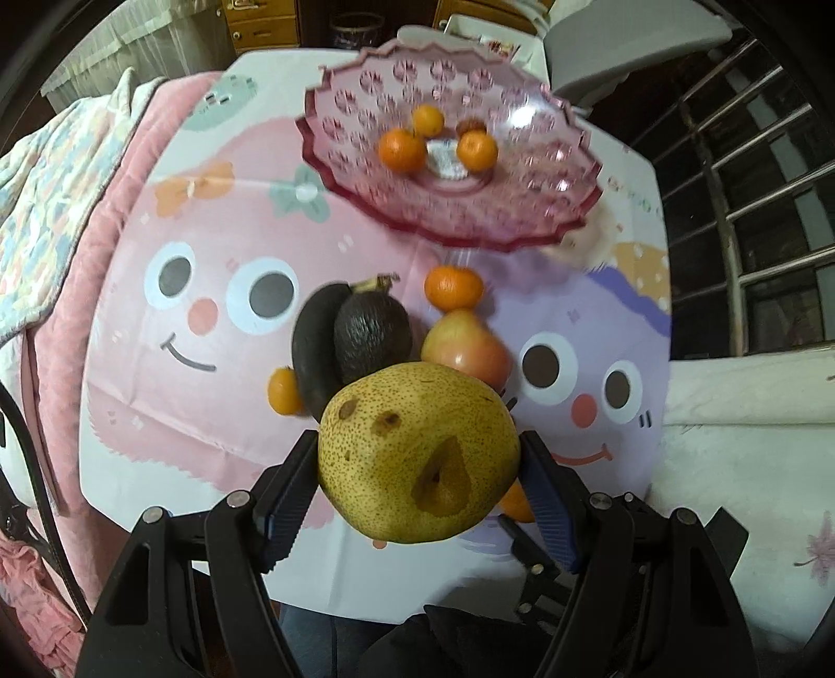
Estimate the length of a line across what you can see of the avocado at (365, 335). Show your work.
True span ≈ 5.4 cm
Endpoints: (334, 342), (410, 326)
Span in the image = sqrt((410 - 334)^2 + (342 - 326)^2) = 78 px
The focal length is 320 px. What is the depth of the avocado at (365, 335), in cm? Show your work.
Depth = focal length * true span / span in the image = 320 * 5.4 / 78 = 22.2 cm
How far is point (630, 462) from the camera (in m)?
0.286
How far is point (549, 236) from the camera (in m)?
0.215
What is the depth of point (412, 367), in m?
0.108
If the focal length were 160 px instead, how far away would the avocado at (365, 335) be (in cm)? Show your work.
Depth = focal length * true span / span in the image = 160 * 5.4 / 78 = 11.1 cm
